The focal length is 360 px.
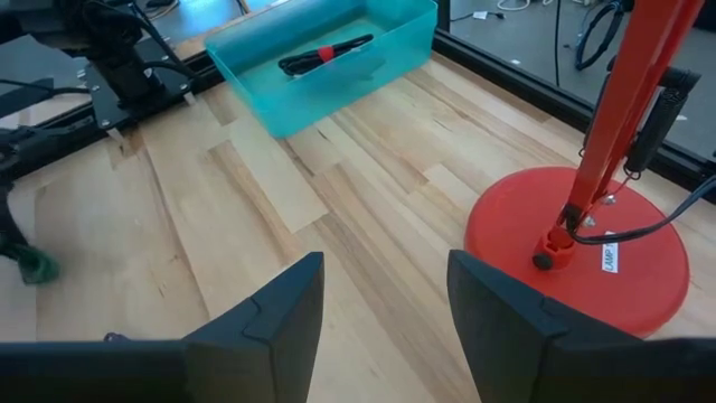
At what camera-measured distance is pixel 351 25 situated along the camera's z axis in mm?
566

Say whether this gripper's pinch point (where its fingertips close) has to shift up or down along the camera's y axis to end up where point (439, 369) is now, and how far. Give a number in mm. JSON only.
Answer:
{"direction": "down", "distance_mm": 95}

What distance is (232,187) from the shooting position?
0.389 meters

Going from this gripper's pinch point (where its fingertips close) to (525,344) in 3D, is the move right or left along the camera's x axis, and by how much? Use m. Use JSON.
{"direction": "right", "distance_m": 0.021}

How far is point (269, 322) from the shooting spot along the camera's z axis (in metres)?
0.063

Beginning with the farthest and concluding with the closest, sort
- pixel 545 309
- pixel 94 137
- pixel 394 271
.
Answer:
1. pixel 94 137
2. pixel 394 271
3. pixel 545 309

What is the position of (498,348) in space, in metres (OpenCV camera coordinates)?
(0.030, 0.031, 0.076)

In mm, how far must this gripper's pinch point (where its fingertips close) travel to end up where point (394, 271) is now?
194

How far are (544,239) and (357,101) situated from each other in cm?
28.3

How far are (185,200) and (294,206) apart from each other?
0.126 m

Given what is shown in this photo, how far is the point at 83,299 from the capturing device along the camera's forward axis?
0.329 metres

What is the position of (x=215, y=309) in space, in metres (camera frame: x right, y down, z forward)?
(-0.116, 0.088, 0.302)

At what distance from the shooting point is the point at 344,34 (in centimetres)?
55.3

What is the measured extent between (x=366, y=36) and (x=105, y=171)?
381mm

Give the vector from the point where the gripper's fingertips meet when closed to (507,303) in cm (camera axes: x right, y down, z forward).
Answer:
(2.0, 0.2, -3.7)

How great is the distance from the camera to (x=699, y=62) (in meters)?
1.652

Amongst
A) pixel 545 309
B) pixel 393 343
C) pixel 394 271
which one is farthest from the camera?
pixel 394 271

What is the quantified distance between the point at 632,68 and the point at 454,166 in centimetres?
23.8

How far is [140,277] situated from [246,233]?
0.341 ft

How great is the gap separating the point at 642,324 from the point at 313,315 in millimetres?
241

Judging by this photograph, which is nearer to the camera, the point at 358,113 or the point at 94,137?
the point at 358,113

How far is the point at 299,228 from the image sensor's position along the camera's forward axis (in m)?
0.341

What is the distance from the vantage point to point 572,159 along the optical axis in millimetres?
342

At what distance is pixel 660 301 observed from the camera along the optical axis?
0.230m

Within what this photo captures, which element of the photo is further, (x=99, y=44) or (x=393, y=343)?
(x=99, y=44)

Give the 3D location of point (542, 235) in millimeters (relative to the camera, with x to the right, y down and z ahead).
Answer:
(129, 22, 248)
